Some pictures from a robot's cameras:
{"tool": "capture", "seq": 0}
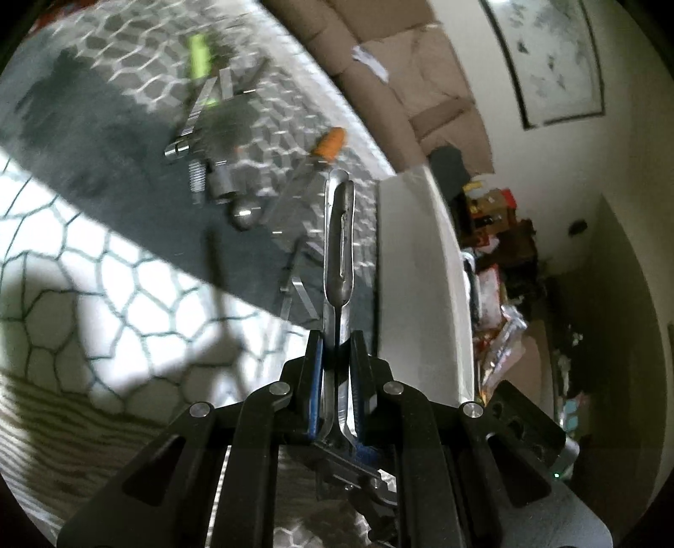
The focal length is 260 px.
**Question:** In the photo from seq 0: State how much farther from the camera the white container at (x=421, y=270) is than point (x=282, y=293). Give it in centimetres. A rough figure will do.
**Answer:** 12 cm farther.

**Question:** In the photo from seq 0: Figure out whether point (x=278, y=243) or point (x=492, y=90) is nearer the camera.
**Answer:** Pretty sure it's point (x=278, y=243).

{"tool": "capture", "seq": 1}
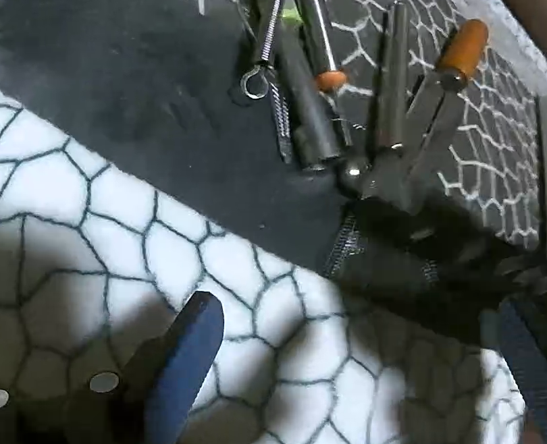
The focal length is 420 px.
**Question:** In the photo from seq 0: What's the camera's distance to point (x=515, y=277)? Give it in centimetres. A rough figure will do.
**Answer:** 256 cm from the camera.

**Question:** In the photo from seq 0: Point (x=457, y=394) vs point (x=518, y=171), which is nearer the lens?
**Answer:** Going with point (x=457, y=394).

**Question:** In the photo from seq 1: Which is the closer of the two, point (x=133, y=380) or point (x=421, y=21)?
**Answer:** It's point (x=133, y=380).

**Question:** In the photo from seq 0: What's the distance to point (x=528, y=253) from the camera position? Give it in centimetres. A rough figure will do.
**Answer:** Looks like 222 cm.

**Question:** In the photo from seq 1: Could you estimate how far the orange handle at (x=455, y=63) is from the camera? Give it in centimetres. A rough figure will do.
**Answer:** About 28 cm.

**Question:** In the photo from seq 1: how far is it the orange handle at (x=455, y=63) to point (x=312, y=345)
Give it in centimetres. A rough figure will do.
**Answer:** They're about 24 cm apart.

